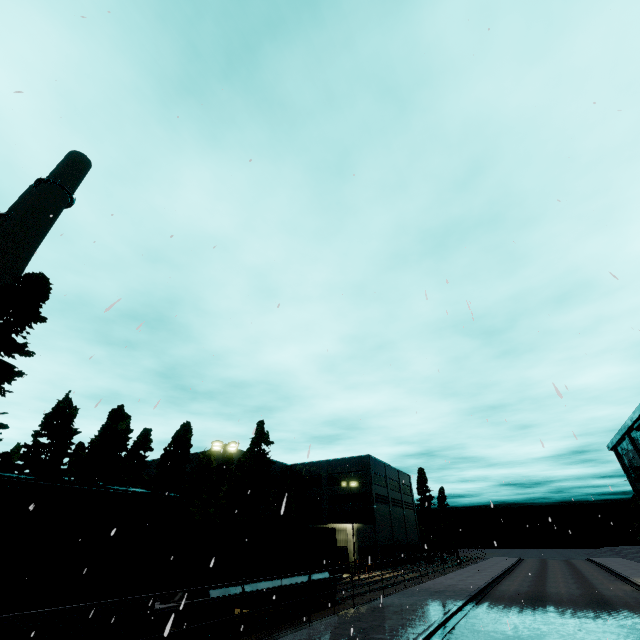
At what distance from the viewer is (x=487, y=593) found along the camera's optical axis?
25531 mm

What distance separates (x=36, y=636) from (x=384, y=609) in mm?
17665

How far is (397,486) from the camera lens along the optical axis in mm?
62906

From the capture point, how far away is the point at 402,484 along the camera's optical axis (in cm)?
6562

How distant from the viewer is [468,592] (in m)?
24.3

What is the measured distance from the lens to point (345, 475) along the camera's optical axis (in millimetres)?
54188

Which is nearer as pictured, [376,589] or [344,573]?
[376,589]

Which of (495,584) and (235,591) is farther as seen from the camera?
(495,584)

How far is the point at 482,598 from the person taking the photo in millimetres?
23516

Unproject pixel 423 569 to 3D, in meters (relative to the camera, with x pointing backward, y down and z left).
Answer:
(-41.62, 32.45, -13.46)

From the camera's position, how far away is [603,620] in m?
16.9

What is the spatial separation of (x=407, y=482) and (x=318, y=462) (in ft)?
79.4

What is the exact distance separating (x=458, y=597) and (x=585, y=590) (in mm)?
13320

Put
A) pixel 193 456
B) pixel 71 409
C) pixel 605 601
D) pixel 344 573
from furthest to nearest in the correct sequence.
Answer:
pixel 193 456, pixel 71 409, pixel 344 573, pixel 605 601

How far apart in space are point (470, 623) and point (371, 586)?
13917 millimetres

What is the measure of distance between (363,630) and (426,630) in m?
2.79

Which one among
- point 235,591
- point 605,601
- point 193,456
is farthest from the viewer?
point 193,456

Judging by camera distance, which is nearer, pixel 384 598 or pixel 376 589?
pixel 384 598

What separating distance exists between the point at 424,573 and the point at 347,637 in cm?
2848

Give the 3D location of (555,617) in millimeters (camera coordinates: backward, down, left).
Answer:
(-17688, 16444, -13017)

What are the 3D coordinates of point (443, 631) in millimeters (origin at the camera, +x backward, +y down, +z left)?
(-14992, 14594, -5786)

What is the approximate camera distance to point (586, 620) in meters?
17.0

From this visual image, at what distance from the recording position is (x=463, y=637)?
564 inches
